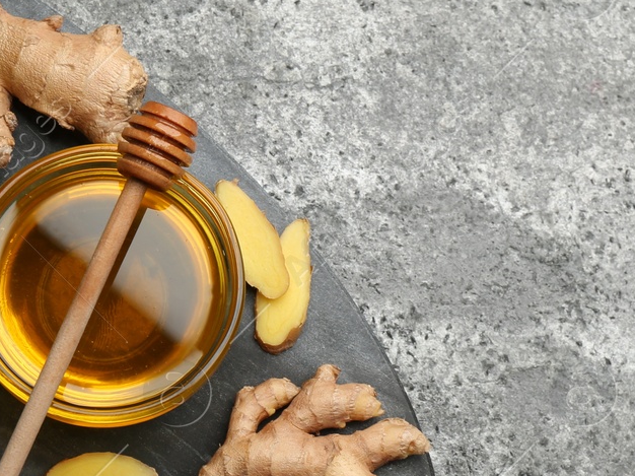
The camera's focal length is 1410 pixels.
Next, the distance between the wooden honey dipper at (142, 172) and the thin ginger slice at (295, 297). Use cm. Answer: 7.3 centimetres
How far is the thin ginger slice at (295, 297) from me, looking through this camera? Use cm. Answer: 44.8 centimetres
